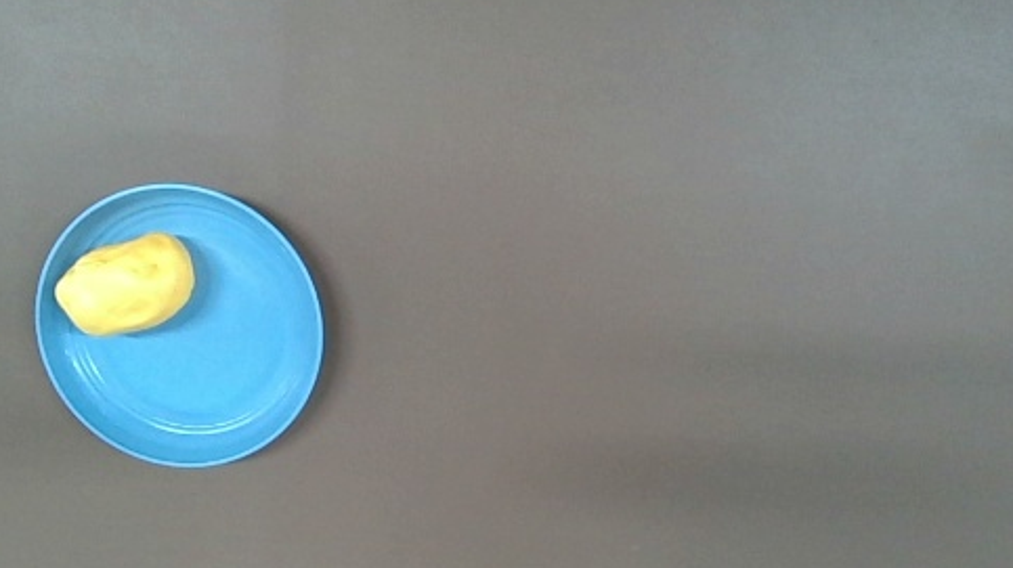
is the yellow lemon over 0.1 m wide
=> Nope.
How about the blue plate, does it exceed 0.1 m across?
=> Yep.
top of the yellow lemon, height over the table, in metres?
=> Approx. 0.052 m.
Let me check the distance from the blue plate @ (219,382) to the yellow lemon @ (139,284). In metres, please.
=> Approx. 0.097 m.
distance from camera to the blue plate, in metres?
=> Approx. 0.585 m.
